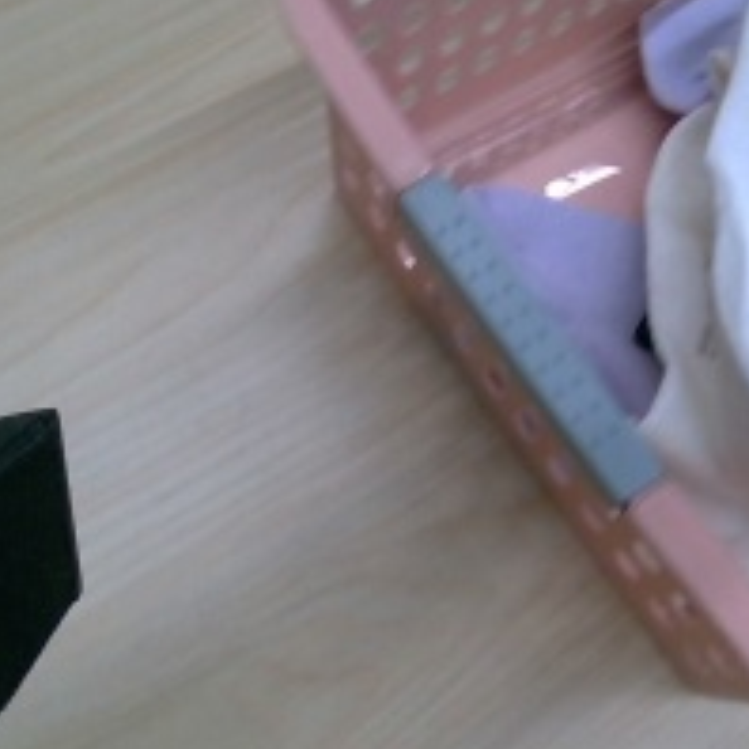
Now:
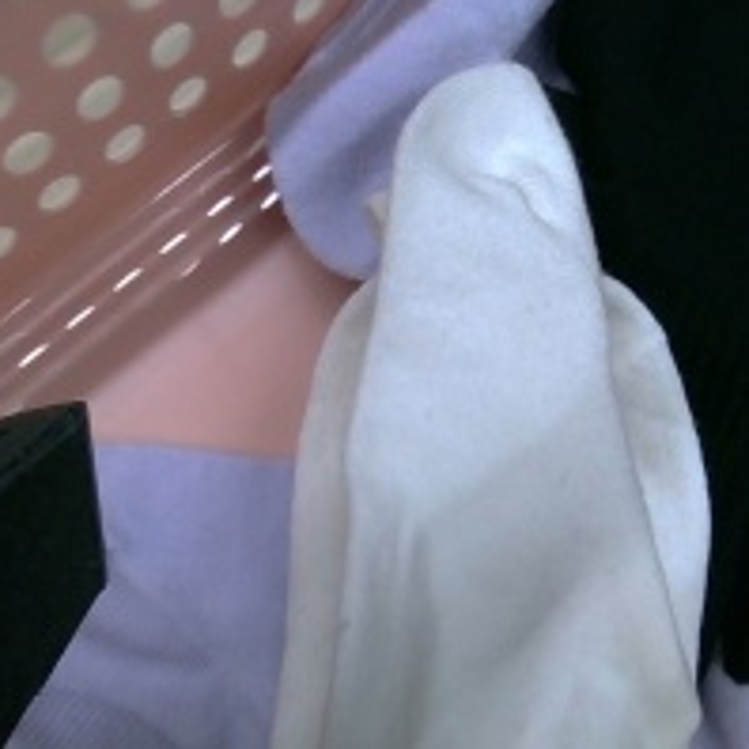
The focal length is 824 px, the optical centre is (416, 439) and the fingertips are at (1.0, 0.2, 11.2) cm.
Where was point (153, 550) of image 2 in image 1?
[543, 250]
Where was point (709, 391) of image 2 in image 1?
out of view
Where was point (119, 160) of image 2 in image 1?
[554, 35]
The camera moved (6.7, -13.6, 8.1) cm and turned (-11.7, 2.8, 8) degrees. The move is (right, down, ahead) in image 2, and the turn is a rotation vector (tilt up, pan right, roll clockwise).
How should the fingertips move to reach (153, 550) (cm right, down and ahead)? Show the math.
In image 1: (543, 250)
Lens distortion: small
Without the rotation = (543, 250) rotated by (11.7, -2.8, -8) degrees = (468, 49)
Disparity in y = 49 - 550 = -501 px
Pixels from centre = 49 - 439 = -390 px
Depth = (focal length × move down - pixels from centre × move ahead) / disparity = (824 × (-13.6) - (-390) × 8.1) / (-501) = (-11206.4 - (-3159)) / (-501) = -8047.4 / (-501) = 16.1 cm
Right of the camera = (x - centre x) × depth / focal length = (153 - 416) × 16.1 / 824 = -5.1 cm
Down from the camera = (y - centre y) × depth / focal length = (550 - 439) × 16.1 / 824 = 2.2 cm
From the fingertips = (right, down, depth) - fingertips = (-5.1, 2.2, 16.1) - (1.0, 0.2, 11.2) = (-6.1, 2.0, 4.9) cm
Between the fingers? no
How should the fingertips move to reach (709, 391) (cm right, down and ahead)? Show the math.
In image 1: out of view, so can't triangulate
Depth by eye ≈ 15.1 cm
Right of the camera = (x - centre x) × depth / focal length = (709 - 416) × 15.1 / 824 = 5.4 cm
Down from the camera = (y - centre y) × depth / focal length = (391 - 439) × 15.1 / 824 = -0.9 cm
From the fingertips = (right, down, depth) - fingertips = (5.4, -0.9, 15.1) - (1.0, 0.2, 11.2) = (4.4, -1.1, 3.9) cm
Between the fingers? no
